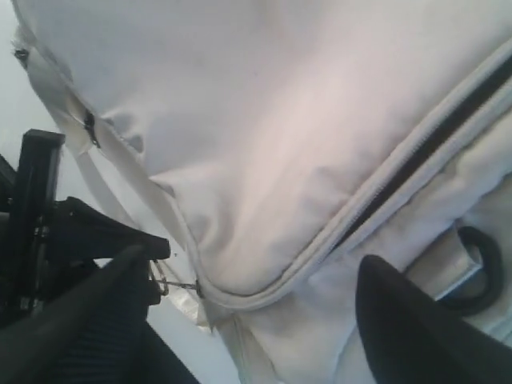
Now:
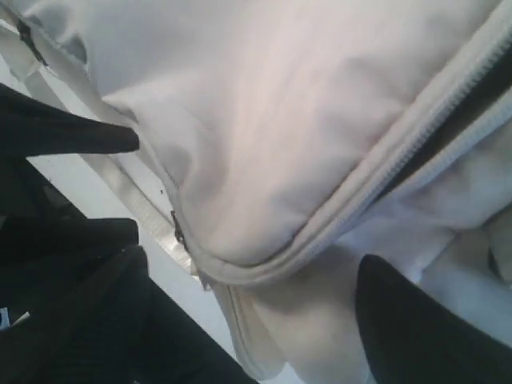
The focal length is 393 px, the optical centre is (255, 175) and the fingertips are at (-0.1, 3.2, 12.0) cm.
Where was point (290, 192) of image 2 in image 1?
[282, 243]
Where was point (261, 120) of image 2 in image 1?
[262, 200]
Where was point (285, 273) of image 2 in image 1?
[275, 298]
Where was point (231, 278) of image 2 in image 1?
[235, 305]
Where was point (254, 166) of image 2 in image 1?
[259, 228]
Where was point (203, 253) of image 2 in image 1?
[214, 289]
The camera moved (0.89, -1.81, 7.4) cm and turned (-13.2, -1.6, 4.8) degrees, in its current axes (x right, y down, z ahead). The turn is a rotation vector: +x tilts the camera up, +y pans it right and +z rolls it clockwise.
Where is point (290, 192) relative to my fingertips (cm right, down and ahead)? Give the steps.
Match in image 1: (282, 243)
Lens distortion: small
Without the rotation = (282, 243) rotated by (13.2, 1.6, -4.8) degrees = (294, 149)
Parallax in y = 149 - 192 = -43 px
Pixels from centre = 149 - 175 = -26 px
Depth = (focal length * move down - pixels from centre * move ahead) / parallax = (393 * (-1.81) - (-26) * 7.4) / (-43) = (-711.33 - (-192.4)) / (-43) = -518.93 / (-43) = 12.1 cm
Right of the camera = (x - centre x) * depth / focal length = (290 - 255) * 12.1 / 393 = 1.1 cm
Down from the camera = (y - centre y) * depth / focal length = (192 - 175) * 12.1 / 393 = 0.5 cm
From the fingertips = (right, down, depth) - fingertips = (1.1, 0.5, 12.1) - (-0.1, 3.2, 12.0) = (1.2, -2.7, 0.1) cm
Between the fingers? no
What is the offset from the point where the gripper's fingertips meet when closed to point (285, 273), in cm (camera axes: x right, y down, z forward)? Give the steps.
Match in image 1: (275, 298)
Lens distortion: small
Without the rotation = (275, 298) rotated by (13.2, 1.6, -4.8) degrees = (291, 202)
Parallax in y = 202 - 273 = -71 px
Pixels from centre = 202 - 175 = 27 px
Depth = (focal length * move down - pixels from centre * move ahead) / parallax = (393 * (-1.81) - 27 * 7.4) / (-71) = (-711.33 - 199.8) / (-71) = -911.13 / (-71) = 12.8 cm
Right of the camera = (x - centre x) * depth / focal length = (285 - 255) * 12.8 / 393 = 1.0 cm
Down from the camera = (y - centre y) * depth / focal length = (273 - 175) * 12.8 / 393 = 3.2 cm
From the fingertips = (right, down, depth) - fingertips = (1.0, 3.2, 12.8) - (-0.1, 3.2, 12.0) = (1.1, 0.0, 0.8) cm
Between the fingers? maybe
